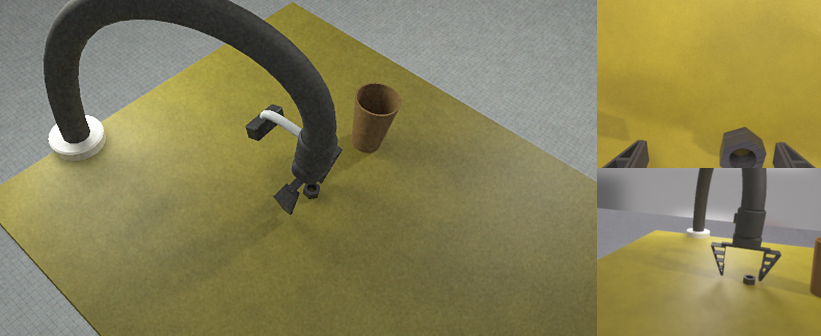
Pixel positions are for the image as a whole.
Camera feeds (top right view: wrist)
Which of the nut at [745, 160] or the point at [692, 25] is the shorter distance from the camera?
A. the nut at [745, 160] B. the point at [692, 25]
B. the point at [692, 25]
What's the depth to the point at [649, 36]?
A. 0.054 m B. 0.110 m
B. 0.110 m
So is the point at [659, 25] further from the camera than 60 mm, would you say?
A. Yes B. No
A. Yes
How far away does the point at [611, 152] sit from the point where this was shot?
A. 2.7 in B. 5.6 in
B. 5.6 in
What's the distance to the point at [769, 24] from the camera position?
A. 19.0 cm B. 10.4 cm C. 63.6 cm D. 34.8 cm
B. 10.4 cm
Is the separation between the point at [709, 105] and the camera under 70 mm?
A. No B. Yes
A. No
